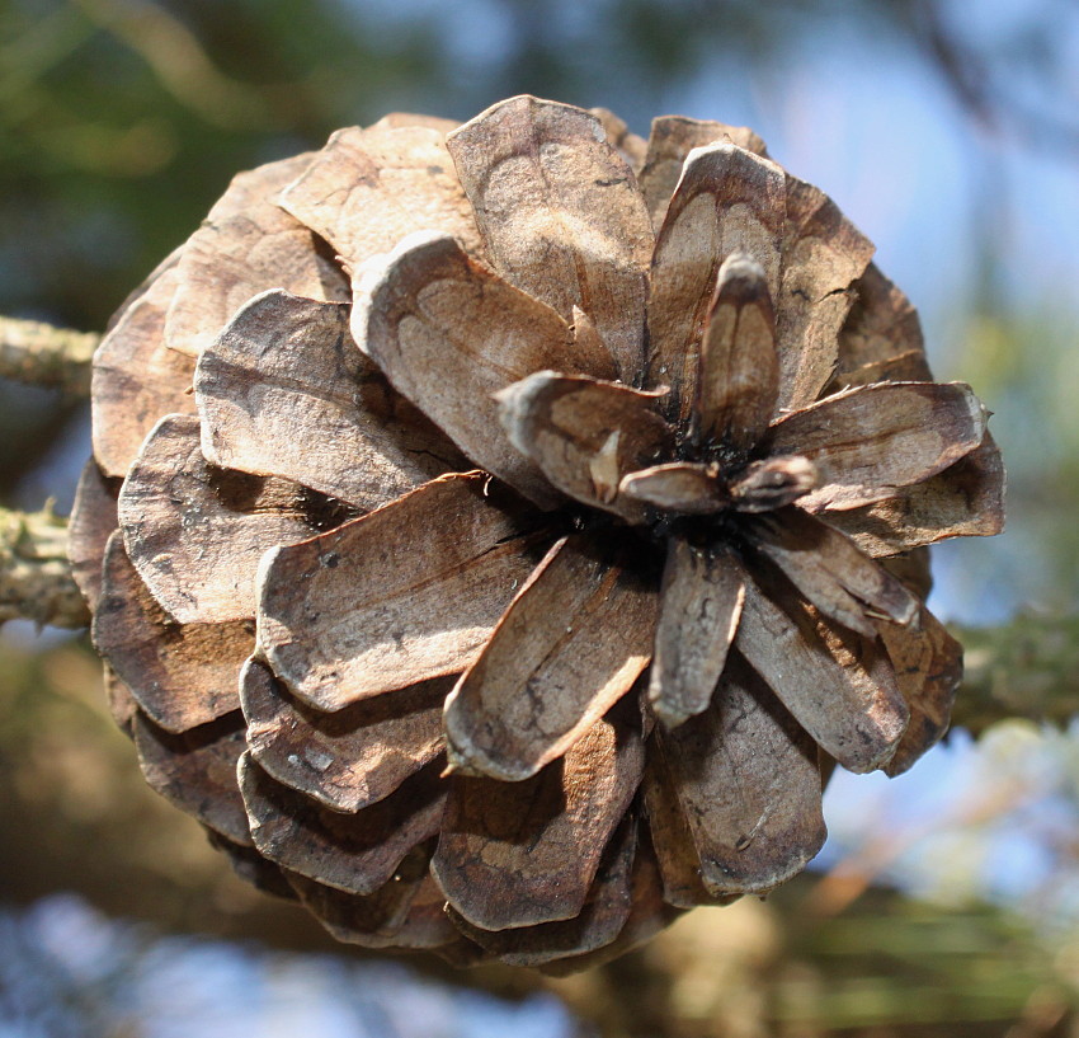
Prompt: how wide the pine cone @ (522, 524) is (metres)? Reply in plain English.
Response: Side to side, the width of the pine cone @ (522, 524) is about 0.055m.

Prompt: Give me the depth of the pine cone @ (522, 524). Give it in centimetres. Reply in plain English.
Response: The range from the camera to the pine cone @ (522, 524) is 9.8cm.

